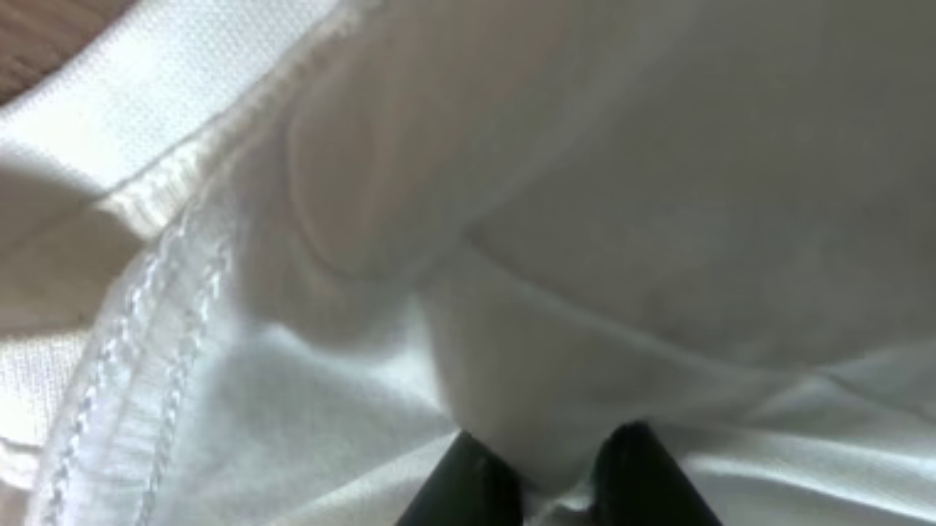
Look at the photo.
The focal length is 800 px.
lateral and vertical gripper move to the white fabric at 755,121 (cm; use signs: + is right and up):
1.7, 4.8
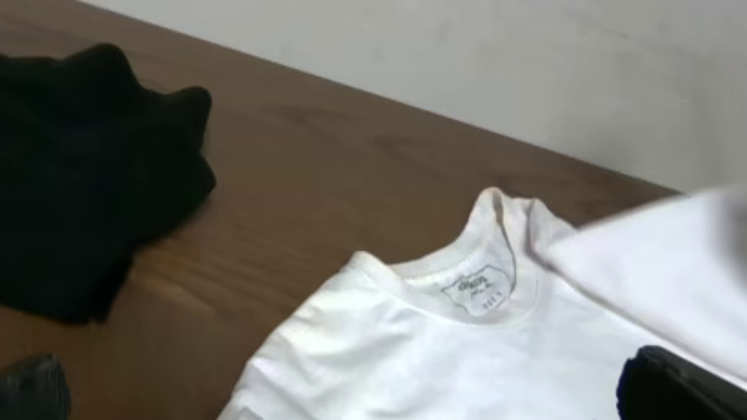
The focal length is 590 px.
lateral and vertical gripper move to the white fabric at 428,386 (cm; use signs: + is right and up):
4.2, -16.1
